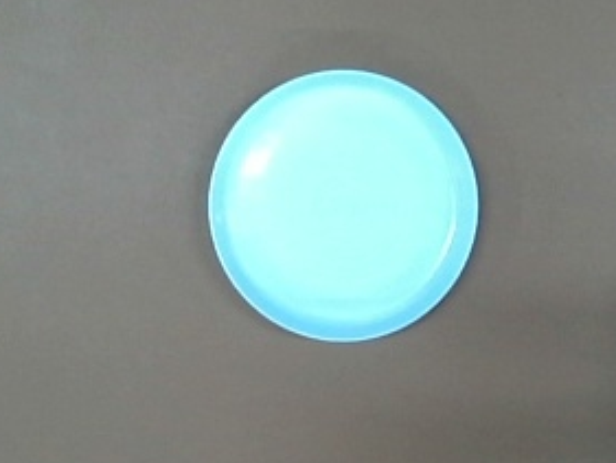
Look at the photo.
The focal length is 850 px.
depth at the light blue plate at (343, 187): 598 millimetres
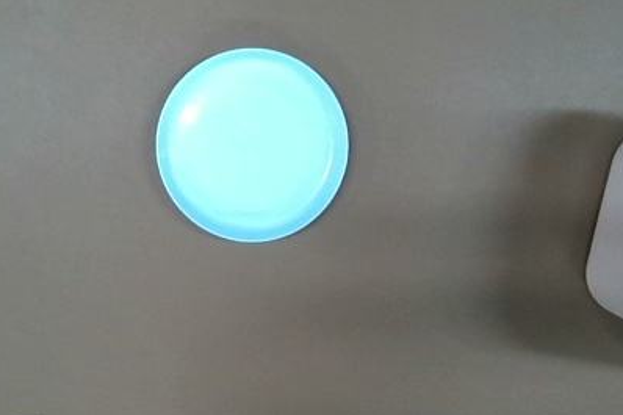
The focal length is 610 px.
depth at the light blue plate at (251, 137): 598 millimetres
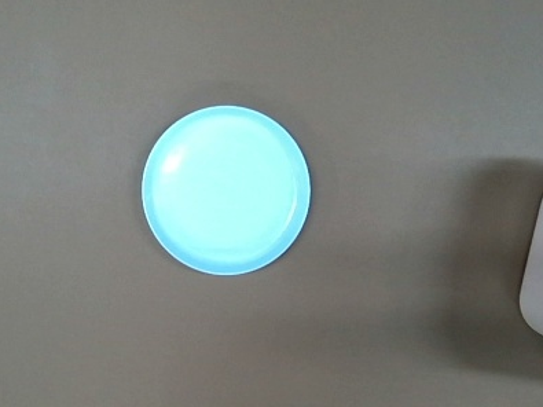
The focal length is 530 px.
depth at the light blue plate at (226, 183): 601 millimetres
